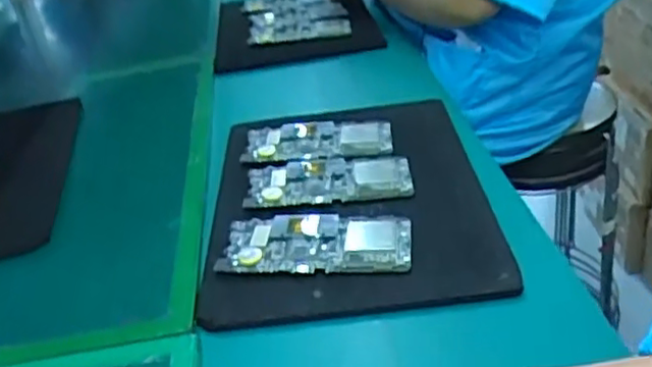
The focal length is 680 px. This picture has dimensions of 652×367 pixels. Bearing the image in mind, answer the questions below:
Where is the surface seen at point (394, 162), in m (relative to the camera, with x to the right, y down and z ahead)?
(0.066, -0.020, 0.656)

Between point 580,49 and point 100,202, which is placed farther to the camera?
point 580,49

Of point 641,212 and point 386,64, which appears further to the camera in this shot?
point 641,212

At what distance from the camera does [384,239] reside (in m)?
0.558

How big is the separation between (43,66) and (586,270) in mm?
1311

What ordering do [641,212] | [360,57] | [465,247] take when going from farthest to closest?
[641,212] → [360,57] → [465,247]

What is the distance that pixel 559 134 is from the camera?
1114 mm

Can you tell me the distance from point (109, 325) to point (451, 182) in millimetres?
323

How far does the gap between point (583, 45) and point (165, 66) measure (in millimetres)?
631

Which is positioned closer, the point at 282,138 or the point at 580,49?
the point at 282,138

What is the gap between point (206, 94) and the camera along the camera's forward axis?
0.868 m

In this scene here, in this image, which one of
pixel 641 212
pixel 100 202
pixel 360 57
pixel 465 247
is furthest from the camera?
pixel 641 212

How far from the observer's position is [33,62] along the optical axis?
1567 mm

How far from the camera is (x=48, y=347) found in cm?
49.5

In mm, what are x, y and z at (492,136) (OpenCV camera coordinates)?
(254, -72, 1040)

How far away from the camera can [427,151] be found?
2.229 ft

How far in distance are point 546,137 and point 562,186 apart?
0.113 metres

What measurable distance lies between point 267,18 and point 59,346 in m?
0.773

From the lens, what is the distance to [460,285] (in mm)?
502

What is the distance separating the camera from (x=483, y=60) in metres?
1.010

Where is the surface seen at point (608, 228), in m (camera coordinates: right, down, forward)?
(0.517, 0.083, 1.246)

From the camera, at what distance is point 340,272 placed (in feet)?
1.760
